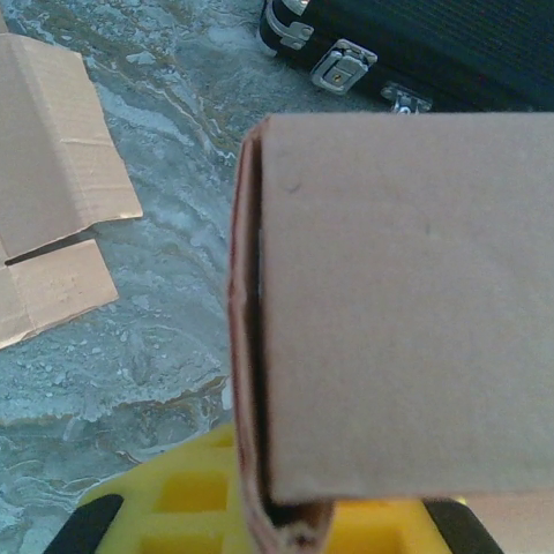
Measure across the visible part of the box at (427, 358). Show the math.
True size ≈ 4.5 cm
Edges: (427, 115), (427, 495)
Size in the image = 495 − 115 = 380 px
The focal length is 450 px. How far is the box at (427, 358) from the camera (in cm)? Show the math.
Depth = focal length × true size ÷ size in the image = 450 × 4.5 ÷ 380 = 5.3 cm
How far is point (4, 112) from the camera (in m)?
0.214
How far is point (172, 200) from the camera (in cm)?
26.3
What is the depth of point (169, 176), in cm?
26.4
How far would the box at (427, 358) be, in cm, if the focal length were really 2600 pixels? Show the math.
Depth = focal length × true size ÷ size in the image = 2600 × 4.5 ÷ 380 = 30.8 cm
